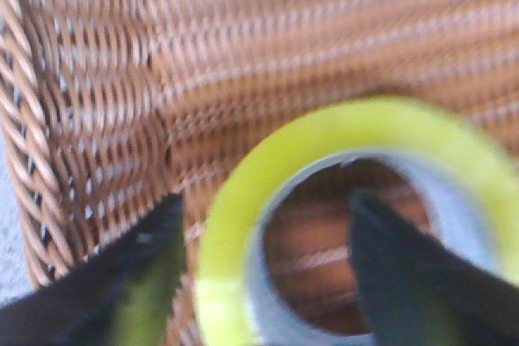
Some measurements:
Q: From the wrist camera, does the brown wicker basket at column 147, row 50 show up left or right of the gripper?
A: left
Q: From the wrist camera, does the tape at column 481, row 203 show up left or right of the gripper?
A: right
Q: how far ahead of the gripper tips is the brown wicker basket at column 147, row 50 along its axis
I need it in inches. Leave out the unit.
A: 3.7
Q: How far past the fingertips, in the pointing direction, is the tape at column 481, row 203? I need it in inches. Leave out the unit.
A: 0.9
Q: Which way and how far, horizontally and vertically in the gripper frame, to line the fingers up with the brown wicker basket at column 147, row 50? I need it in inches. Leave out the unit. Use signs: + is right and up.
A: (-2.0, 1.3)
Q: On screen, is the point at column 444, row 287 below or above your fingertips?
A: below
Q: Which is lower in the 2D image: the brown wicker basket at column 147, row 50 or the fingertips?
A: the fingertips
